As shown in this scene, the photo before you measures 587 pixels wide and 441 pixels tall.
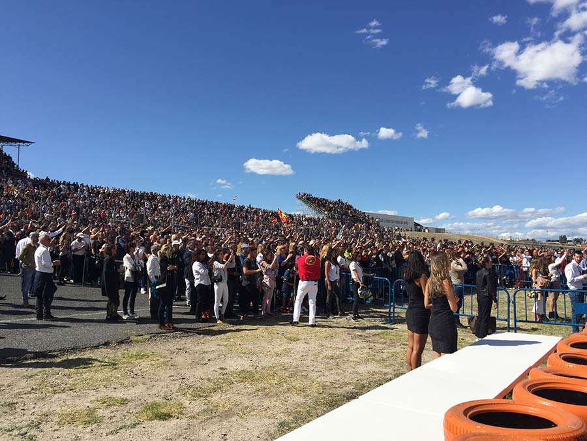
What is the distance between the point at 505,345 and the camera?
4.67 meters

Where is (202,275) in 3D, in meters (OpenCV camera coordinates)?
(-1.99, 1.20, 9.14)

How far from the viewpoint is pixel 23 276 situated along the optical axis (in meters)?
9.70

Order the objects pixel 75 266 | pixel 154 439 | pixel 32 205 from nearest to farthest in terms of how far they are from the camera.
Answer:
pixel 154 439
pixel 75 266
pixel 32 205

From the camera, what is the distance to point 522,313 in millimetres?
12227

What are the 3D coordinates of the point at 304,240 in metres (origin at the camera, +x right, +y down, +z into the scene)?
(0.39, 0.73, 15.05)

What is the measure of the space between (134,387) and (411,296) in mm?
3634

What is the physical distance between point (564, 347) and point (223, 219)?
1104 inches

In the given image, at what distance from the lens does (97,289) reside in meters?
13.1

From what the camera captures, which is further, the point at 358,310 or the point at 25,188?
the point at 25,188

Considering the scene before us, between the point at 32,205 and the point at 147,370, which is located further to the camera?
the point at 32,205

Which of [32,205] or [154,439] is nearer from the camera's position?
[154,439]

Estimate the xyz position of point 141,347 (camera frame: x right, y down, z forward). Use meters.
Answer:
(-2.57, 2.15, 7.04)

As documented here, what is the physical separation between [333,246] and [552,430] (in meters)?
8.87

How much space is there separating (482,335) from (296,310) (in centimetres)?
390

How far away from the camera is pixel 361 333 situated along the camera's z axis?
8.68 metres

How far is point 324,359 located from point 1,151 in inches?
2335

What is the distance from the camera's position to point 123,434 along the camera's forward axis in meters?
3.95

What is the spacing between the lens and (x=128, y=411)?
4461mm

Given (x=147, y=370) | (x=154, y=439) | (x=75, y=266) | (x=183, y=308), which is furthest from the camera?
(x=75, y=266)

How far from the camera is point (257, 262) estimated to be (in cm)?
1079

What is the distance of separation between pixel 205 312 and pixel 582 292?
8345 millimetres

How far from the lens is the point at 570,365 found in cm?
278
